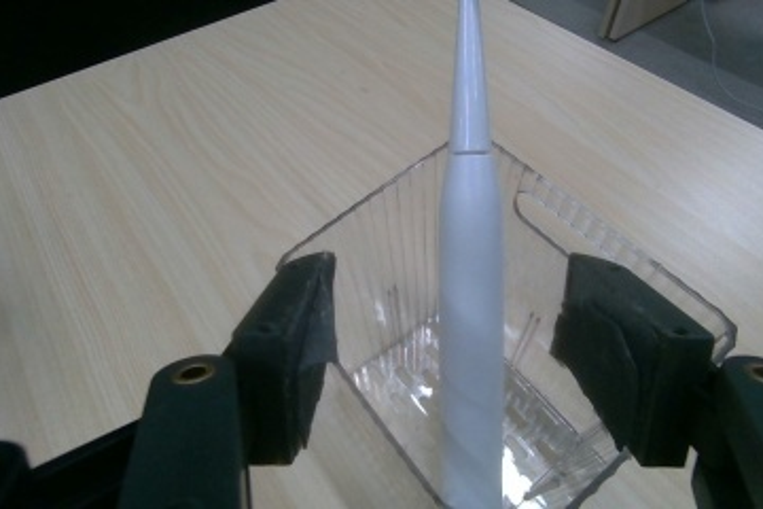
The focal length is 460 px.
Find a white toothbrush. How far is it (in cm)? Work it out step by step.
Pixel: (469, 287)
Opposite edges: (439, 254), (503, 254)
Size in pixels = 503 − 439 = 64 px
True size ≈ 2.2 cm
Depth = focal length × true size ÷ size in pixels = 460 × 2.2 ÷ 64 = 15.8 cm
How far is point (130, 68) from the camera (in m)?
0.411
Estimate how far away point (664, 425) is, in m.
0.071
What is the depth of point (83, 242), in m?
0.295
